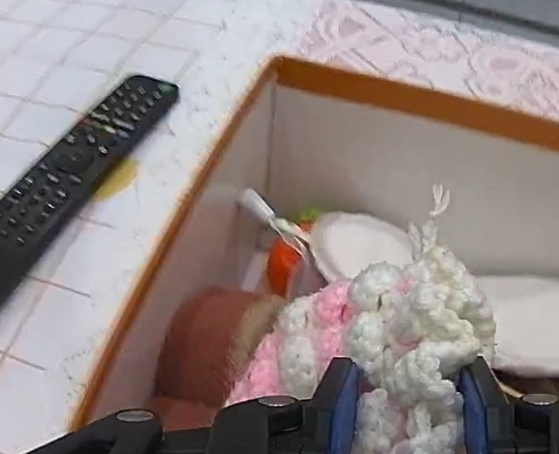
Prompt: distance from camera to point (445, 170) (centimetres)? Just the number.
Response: 29.7

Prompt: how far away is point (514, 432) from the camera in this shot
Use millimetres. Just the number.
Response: 96

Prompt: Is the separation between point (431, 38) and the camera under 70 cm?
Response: yep

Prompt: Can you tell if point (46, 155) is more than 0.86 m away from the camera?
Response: nope

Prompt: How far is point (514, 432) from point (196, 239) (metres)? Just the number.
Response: 0.153

